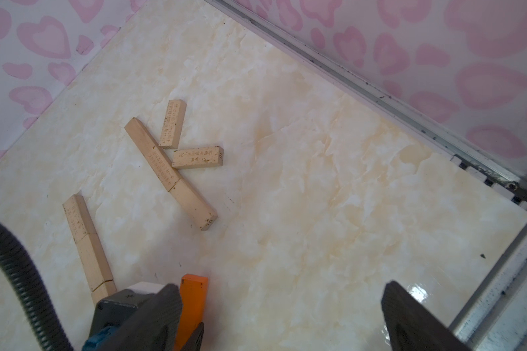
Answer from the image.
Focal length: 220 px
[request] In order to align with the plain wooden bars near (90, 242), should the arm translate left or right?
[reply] Left, no doubt.
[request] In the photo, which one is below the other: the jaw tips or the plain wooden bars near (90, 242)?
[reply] The jaw tips appear below the plain wooden bars near (90, 242) in the photo.
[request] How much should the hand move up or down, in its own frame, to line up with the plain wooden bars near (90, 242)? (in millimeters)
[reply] Move the gripper 150 millimetres down.
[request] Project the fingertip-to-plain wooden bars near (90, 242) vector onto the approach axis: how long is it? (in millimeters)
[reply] 185 millimetres in the pointing direction.
